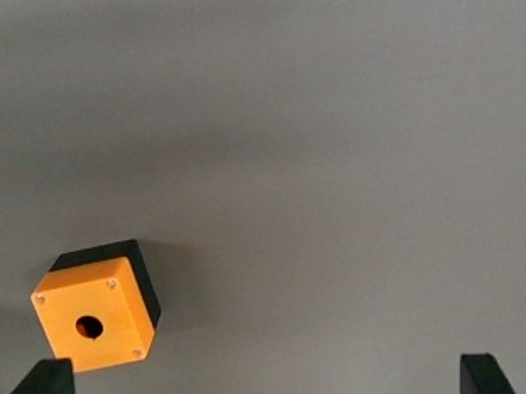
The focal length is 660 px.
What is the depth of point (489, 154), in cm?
54.0
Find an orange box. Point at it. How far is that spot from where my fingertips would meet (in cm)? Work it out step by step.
Where the fingertips would meet: pixel (268, 367), depth: about 16.4 cm
Orange box: pixel (95, 300), depth: about 50.8 cm
Forward = object depth - fingertip depth = 50.8 - 16.4 = 34.4 cm
Right of the fingertips: about -15.8 cm
Down from the fingertips: about 7.3 cm
Distance = sqrt(forward^2 + right^2 + down^2) = sqrt(34.4^2 + (-15.8)^2 + 7.3^2) = 38.6 cm
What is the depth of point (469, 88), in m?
0.52
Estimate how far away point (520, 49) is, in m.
0.51
